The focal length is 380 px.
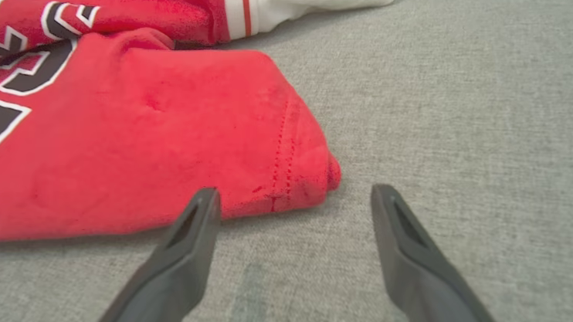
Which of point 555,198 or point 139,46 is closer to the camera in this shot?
point 555,198

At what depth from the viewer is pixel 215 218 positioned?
99 millimetres

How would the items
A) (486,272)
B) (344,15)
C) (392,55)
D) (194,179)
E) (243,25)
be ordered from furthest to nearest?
(344,15), (243,25), (392,55), (194,179), (486,272)

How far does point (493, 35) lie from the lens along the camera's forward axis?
0.647 ft

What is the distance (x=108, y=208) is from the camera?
0.13m

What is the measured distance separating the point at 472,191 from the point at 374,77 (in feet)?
0.26

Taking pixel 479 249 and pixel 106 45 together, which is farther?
pixel 106 45

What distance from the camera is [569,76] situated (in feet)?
0.53

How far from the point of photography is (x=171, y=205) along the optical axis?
0.431ft

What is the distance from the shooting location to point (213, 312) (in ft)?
0.38

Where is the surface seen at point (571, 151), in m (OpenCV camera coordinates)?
(0.099, -0.003, 0.132)

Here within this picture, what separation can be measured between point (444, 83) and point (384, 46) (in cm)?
4.8

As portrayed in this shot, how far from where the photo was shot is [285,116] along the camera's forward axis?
13.5 cm

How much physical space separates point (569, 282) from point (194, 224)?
101 millimetres

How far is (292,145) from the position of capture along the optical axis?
0.13 metres

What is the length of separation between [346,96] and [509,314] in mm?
111

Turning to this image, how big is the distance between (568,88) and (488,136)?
45 mm

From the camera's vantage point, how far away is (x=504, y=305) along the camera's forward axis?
0.333ft

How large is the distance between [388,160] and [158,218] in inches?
3.41

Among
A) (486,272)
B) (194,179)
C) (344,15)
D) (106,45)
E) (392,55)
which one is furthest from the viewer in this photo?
(344,15)

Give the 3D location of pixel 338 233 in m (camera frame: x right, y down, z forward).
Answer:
(0.017, 0.024, 0.127)

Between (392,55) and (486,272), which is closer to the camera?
(486,272)

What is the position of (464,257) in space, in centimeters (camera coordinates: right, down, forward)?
(5.3, 2.9, 11.3)
